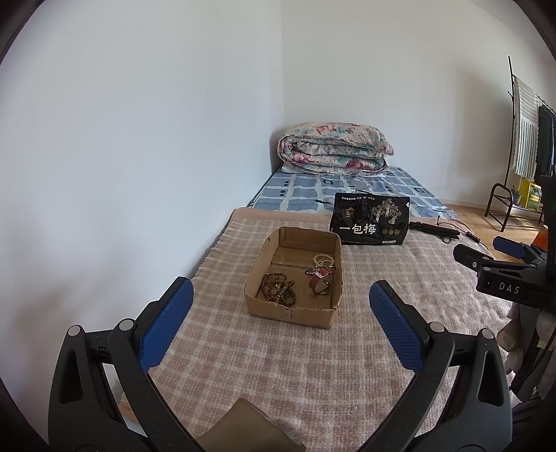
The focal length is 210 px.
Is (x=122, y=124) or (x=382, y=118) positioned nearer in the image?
(x=122, y=124)

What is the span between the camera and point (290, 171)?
4.420ft

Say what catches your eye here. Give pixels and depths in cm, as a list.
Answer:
- box [288, 311]: 33.8 cm

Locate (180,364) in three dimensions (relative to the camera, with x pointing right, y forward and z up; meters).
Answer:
(-0.170, 0.279, -0.251)

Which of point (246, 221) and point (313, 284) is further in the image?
point (246, 221)

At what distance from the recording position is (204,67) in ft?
1.47

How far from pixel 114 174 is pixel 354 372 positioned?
0.50m

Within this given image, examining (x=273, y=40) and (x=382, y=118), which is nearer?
(x=273, y=40)

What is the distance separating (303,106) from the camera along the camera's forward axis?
5.178 feet

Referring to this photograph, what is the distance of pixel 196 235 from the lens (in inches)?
21.04

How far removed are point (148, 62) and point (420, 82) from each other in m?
1.99

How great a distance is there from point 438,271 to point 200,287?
616 millimetres

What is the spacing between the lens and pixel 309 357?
305mm

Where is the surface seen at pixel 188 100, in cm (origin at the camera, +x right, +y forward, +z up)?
(-21.6, 42.1, 28.3)

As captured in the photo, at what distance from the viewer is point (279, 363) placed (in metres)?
0.30

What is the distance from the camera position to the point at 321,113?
1.58 m

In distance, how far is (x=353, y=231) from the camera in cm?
58.4

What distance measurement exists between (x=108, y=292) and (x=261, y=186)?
0.96 meters
